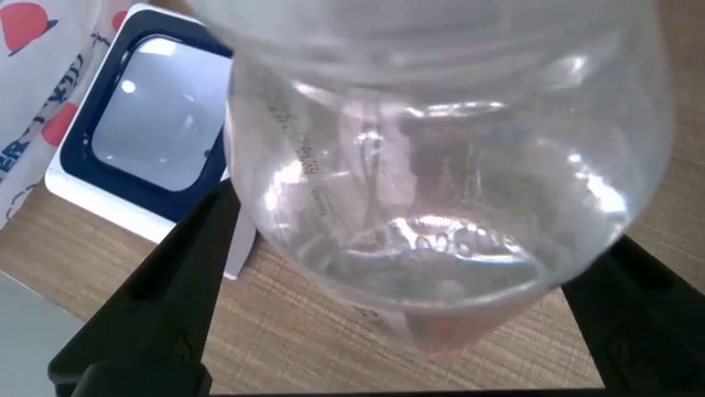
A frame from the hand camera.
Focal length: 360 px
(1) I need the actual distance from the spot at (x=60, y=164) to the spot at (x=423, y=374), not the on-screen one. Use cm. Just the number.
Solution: 19.0
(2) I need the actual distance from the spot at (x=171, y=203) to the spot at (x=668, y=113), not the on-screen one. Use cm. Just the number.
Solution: 25.0
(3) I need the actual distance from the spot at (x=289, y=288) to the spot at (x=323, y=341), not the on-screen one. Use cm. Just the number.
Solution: 3.2
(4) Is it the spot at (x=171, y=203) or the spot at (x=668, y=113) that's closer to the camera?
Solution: spot at (x=171, y=203)
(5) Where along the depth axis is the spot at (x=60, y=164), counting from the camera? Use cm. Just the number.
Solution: 15.8
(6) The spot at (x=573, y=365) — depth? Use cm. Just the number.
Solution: 16.3
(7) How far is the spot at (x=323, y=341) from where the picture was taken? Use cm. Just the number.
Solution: 17.9
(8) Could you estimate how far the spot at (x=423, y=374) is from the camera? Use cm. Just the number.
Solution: 16.9
